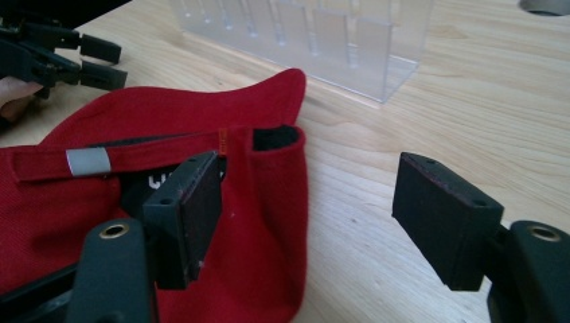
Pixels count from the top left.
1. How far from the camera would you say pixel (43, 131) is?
It's about 294mm away.
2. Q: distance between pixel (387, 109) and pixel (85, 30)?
About 469mm, straight-line.
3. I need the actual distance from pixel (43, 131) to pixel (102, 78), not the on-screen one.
Roughly 82mm in a straight line.
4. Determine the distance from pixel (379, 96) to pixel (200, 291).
Roughly 193mm in a straight line.
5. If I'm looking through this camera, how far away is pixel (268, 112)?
Close to 240mm.
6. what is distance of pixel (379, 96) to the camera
Looks like 239mm.
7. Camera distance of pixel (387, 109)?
I'd say 237mm.
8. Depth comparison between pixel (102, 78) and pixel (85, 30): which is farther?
Pixel (85, 30) is further.
